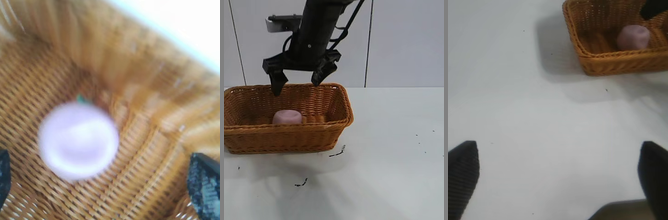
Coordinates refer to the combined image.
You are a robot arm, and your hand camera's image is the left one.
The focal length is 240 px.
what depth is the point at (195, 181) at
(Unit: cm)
Approx. 12 cm
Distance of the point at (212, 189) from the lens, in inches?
Approx. 4 in
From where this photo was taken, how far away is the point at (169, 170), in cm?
Approx. 28 cm
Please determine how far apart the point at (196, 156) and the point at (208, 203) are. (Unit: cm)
Approx. 2 cm
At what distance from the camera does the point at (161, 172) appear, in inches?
Approx. 11 in
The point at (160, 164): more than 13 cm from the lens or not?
Yes
